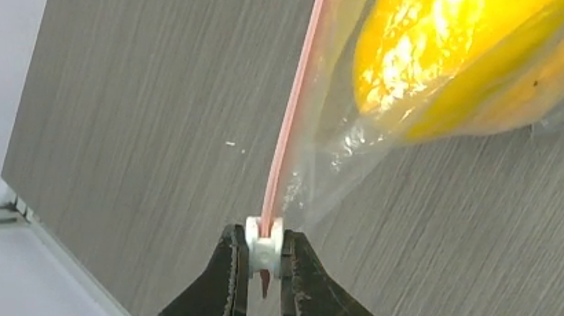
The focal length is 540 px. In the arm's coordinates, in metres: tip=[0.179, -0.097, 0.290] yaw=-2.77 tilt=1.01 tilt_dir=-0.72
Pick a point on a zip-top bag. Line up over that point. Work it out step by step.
Zip-top bag: at (486, 43)
Where the gripper would land: (506, 185)
Offset right in the image ≈ 0.048 m (measured parallel to the ground, though from here the point appears left of the landing spot)
Offset up in the image ≈ 0.053 m
Image right, in the arm's axes = (cos(yaw), sin(yaw)) = (cos(-2.77), sin(-2.77)) = (-0.932, -0.363)
Image up, in the arm's axes = (-sin(yaw), cos(yaw)) = (0.363, -0.932)
Move = offset right * image right + offset up * image up = 0.048 * (-0.932, -0.363) + 0.053 * (0.363, -0.932) = (-0.025, -0.067) m
Goal = tip + move = (0.179, -0.097) + (-0.025, -0.067) = (0.154, -0.164) m
Length of the move = sqrt((-0.025)^2 + (-0.067)^2) = 0.072 m
Lined up before the move (within 0.02 m)? 0.072 >= 0.02, so no
